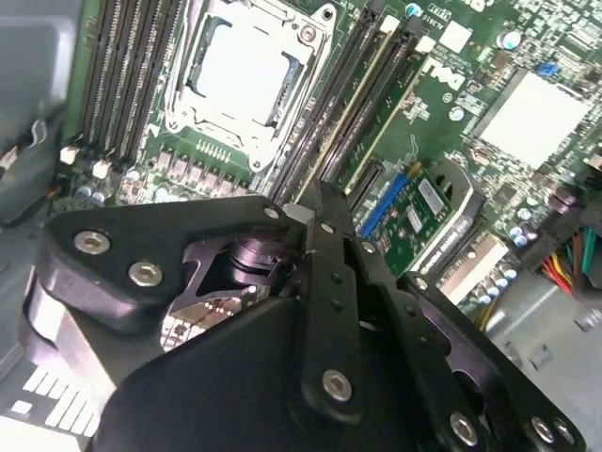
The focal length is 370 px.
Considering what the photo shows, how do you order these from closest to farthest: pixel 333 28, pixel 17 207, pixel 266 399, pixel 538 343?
pixel 266 399 < pixel 333 28 < pixel 17 207 < pixel 538 343

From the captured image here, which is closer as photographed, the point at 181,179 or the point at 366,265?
the point at 366,265

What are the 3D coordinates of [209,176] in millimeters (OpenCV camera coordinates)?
(-58, -30, 238)

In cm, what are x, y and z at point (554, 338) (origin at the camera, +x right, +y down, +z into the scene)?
(16.1, 7.2, 23.3)

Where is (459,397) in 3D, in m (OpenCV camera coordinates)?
(0.032, 0.035, 0.073)

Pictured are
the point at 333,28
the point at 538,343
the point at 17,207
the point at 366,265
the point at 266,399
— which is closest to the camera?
the point at 266,399

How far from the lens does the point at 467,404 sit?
7.2 centimetres

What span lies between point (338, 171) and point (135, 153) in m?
0.13

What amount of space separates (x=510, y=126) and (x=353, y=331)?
189 mm

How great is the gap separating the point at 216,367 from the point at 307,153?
0.604 ft

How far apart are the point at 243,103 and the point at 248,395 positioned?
182mm

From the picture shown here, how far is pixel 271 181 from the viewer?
0.801ft

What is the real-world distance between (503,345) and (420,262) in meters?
0.13

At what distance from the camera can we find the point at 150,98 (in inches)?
8.60

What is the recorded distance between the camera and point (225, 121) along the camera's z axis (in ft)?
0.72

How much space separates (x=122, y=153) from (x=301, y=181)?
11.5 centimetres

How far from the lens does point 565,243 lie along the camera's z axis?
0.24 metres

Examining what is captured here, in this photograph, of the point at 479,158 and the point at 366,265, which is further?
the point at 479,158

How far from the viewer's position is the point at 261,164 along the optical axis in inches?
9.31

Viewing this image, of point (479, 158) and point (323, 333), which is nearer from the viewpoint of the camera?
point (323, 333)

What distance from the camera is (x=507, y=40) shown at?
0.640 feet

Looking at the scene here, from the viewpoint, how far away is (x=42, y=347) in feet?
0.25

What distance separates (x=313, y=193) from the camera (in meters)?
0.15
